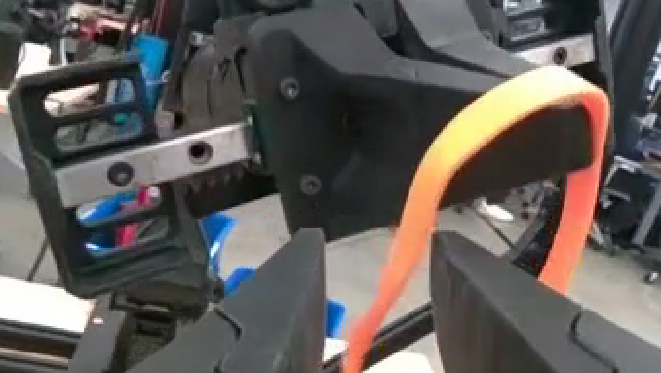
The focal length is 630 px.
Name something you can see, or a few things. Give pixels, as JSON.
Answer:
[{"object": "orange rubber band", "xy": [513, 108]}]

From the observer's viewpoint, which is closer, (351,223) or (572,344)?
(572,344)

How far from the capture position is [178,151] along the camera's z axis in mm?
159

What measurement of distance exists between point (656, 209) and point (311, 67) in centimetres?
502.2

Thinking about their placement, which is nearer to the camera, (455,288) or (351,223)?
(455,288)

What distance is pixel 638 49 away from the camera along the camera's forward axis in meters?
0.527

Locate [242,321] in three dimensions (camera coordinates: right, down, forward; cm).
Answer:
(-1.0, 1.5, 7.3)

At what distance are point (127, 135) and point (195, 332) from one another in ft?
0.333

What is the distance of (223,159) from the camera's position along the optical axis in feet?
0.535

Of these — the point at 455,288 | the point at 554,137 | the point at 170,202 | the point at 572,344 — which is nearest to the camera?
the point at 572,344

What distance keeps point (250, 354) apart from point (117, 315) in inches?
25.32

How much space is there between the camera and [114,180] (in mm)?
155

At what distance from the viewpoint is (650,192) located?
4.591m

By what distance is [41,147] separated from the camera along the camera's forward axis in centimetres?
15.1

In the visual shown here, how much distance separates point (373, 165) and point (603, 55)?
10.7cm

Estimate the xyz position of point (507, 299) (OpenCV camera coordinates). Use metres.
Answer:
(0.022, 0.014, 0.079)

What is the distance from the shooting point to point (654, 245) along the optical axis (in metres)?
4.609

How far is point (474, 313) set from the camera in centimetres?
8.2
